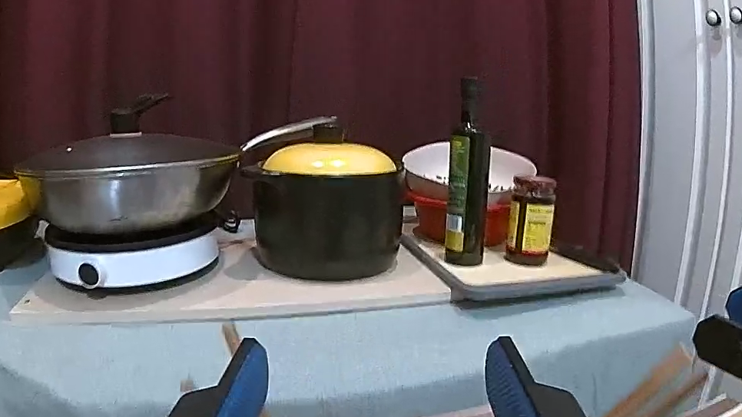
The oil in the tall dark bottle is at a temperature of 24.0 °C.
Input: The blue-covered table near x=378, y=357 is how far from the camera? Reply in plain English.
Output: The blue-covered table near x=378, y=357 is at a depth of 20.1 in.
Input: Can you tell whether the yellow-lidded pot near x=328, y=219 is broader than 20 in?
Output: no
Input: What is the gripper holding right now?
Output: Nothing
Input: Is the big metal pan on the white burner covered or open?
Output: It is covered with a lid.
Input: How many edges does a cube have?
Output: Twelve
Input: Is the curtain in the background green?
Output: No, it's dark red.
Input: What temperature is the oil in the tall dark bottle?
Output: The oil is at 24.0 °C.
